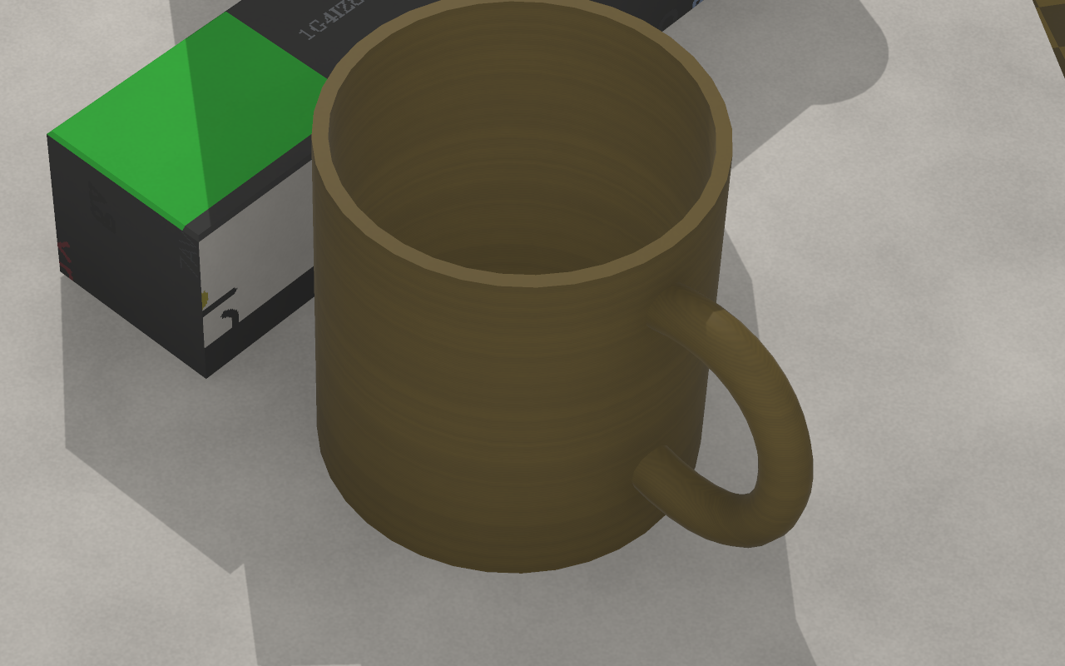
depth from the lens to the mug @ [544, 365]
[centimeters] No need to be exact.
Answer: 61 centimetres
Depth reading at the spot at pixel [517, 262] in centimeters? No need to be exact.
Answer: 70 centimetres
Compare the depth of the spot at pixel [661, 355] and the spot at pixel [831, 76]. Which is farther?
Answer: the spot at pixel [831, 76]
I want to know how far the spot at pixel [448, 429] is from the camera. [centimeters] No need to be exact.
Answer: 63 centimetres
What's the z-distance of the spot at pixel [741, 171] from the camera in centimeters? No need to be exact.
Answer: 73 centimetres
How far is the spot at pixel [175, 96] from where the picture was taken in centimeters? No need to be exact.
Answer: 68 centimetres
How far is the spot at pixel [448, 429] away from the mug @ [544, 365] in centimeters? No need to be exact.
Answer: 3 centimetres
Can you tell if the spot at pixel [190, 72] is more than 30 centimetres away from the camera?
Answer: yes
